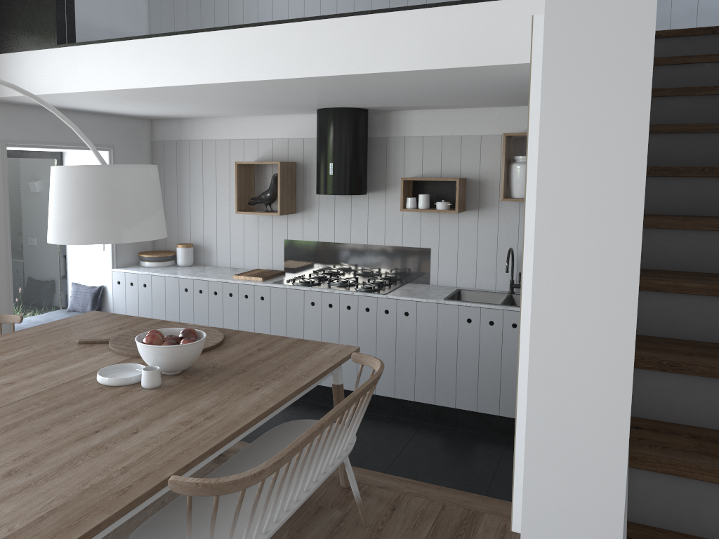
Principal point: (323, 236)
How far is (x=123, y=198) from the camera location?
2280 mm

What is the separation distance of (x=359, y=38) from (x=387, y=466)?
8.25ft

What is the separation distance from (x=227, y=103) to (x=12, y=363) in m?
2.38

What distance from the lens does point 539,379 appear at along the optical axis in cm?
115

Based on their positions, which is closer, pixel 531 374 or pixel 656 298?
pixel 531 374

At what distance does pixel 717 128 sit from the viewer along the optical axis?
2.63 m

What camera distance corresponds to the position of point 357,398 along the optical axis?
8.03 feet

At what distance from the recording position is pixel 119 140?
18.7ft

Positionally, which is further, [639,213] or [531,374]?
[531,374]

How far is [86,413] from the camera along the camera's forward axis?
7.70 ft

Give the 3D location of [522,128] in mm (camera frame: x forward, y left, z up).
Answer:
(4622, -1475, 806)

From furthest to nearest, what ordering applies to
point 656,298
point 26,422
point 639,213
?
point 26,422, point 656,298, point 639,213

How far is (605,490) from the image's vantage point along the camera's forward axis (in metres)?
1.12

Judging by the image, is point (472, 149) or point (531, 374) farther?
point (472, 149)

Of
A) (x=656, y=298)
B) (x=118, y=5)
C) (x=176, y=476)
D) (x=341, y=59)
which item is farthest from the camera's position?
(x=118, y=5)

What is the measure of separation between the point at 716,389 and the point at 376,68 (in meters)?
2.01

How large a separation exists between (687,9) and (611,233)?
387 cm

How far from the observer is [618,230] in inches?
42.3

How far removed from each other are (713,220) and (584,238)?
1429mm

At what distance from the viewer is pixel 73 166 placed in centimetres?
225

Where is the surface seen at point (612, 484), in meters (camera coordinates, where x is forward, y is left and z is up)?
(1.12, -0.52, -0.45)

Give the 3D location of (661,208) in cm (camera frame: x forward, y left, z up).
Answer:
(251, -137, 11)

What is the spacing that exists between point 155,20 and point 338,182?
1.82 meters
